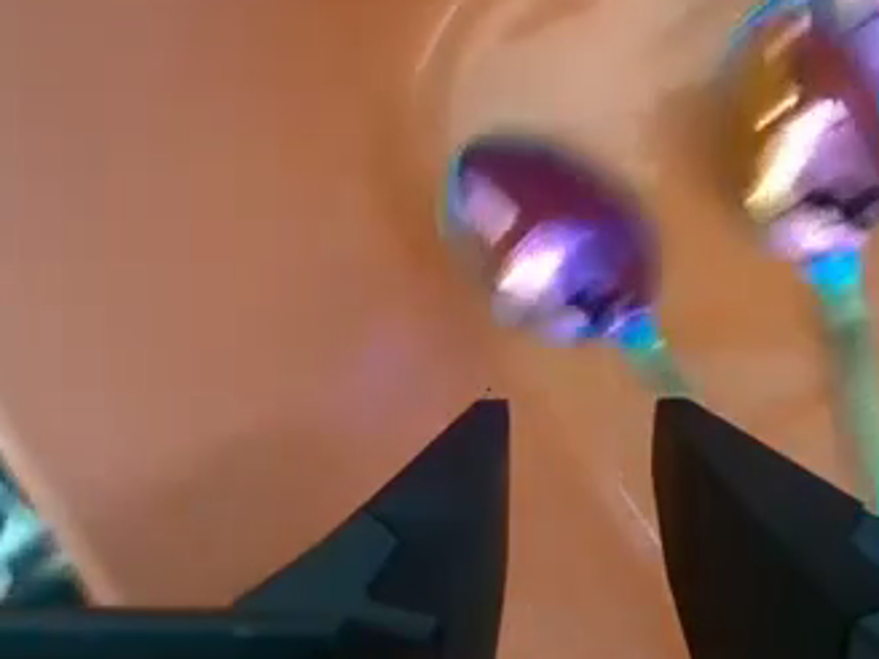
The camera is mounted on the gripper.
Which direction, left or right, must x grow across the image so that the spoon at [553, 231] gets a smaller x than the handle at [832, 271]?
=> right
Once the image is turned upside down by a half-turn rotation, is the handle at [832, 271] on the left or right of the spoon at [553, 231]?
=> left
